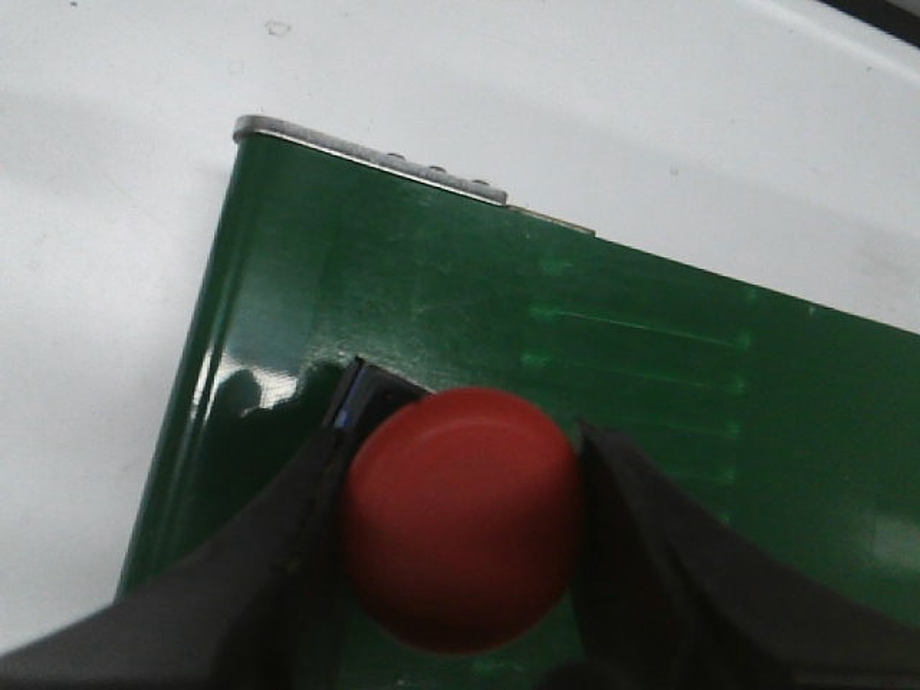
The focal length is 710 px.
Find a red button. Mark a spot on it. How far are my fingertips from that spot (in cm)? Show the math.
Where the fingertips would meet: at (458, 517), depth ~ 11.6 cm
Red button: at (462, 499), depth ~ 10.3 cm
Ahead = object depth - fingertip depth = 10.3 - 11.6 = -1.3 cm
Right of the fingertips ~ 0.1 cm
Down from the fingertips ~ -0.6 cm
Straight-line distance = sqrt(ahead**2 + right**2 + down**2) = sqrt((-1.3)**2 + 0.1**2 + (-0.6)**2) = 1.4 cm
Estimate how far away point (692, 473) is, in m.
0.23
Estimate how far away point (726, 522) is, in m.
0.24
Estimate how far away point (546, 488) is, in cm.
10.6
